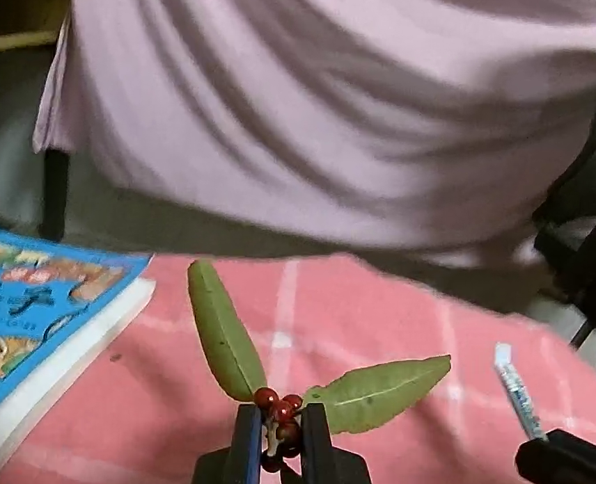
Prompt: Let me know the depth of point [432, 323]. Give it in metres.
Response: Point [432, 323] sits about 0.258 metres away.

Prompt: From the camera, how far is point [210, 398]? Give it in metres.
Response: Roughly 0.168 metres.

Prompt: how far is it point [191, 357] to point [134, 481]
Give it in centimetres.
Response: 7.3 centimetres or so.

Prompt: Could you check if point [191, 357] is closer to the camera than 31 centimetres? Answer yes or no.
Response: Yes.

